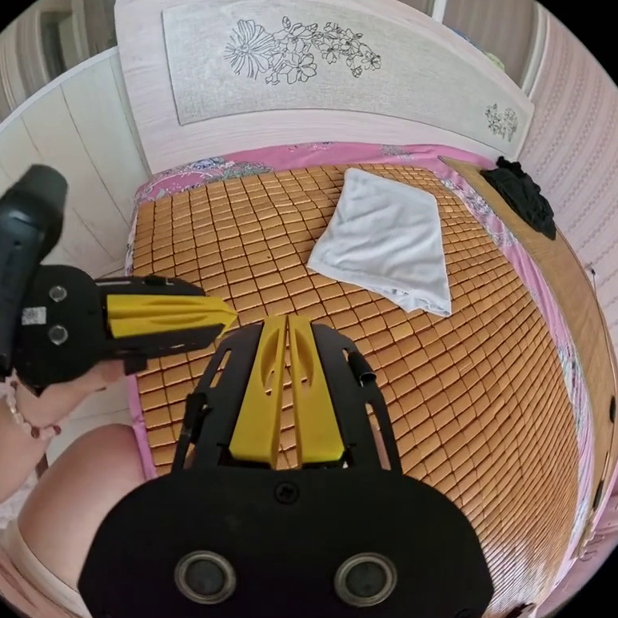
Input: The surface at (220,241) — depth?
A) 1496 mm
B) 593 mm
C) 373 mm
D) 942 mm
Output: C
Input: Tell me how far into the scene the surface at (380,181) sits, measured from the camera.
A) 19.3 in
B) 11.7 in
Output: A
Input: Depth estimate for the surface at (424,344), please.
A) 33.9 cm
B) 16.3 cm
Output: A
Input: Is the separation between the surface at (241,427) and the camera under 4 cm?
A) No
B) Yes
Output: A
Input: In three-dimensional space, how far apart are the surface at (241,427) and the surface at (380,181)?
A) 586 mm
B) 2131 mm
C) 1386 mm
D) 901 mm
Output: A
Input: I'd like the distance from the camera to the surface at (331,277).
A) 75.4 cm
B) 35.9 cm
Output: B
